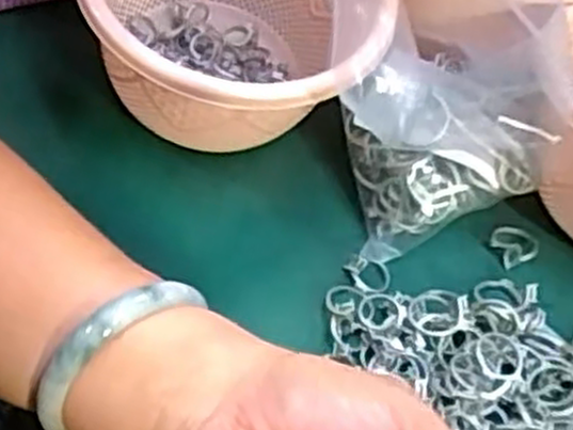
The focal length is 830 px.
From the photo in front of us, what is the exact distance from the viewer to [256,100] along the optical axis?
1.149 ft

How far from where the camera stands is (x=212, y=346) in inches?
10.04

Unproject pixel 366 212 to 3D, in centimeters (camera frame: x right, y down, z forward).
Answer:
(3.8, -0.1, 42.6)

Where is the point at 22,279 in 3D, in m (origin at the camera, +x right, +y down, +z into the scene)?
(-0.087, 0.021, 0.264)

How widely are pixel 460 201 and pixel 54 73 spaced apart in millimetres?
222

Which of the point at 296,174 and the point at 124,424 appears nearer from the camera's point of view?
the point at 124,424

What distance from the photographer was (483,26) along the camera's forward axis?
1.441 feet

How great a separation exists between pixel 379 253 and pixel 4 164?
19.2cm

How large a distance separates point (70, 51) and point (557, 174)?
256 millimetres

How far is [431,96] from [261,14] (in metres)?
0.138

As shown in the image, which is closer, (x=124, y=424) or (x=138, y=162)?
(x=124, y=424)

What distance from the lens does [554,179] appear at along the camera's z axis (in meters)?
0.415

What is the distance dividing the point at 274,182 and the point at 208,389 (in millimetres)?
195

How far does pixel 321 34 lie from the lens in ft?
1.493

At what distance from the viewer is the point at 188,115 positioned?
0.378m

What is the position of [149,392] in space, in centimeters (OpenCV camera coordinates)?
(-4.2, 5.4, 25.0)

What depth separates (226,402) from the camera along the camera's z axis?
244mm

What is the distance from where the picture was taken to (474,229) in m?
0.438

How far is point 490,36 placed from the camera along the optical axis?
1.442ft

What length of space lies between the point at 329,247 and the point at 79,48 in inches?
6.96
